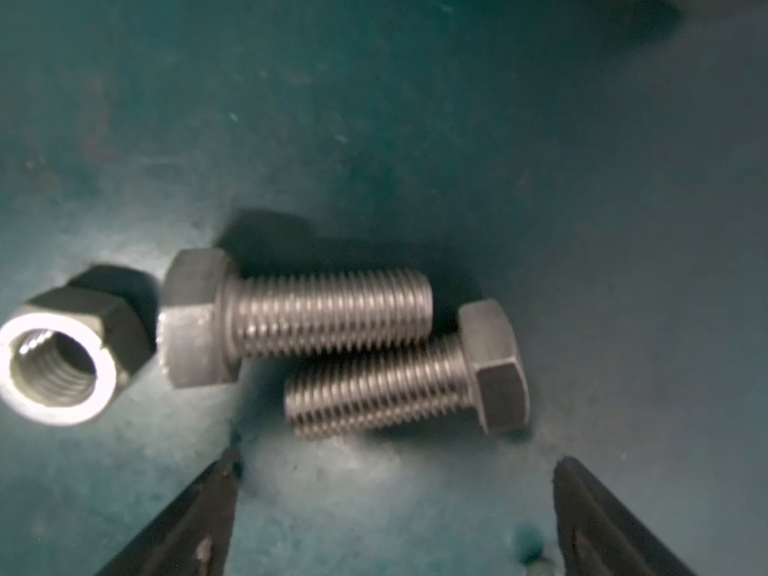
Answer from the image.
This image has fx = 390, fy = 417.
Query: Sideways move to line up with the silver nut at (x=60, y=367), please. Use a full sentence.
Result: Taken left-right from the claw, the silver nut at (x=60, y=367) is located 69 mm left.
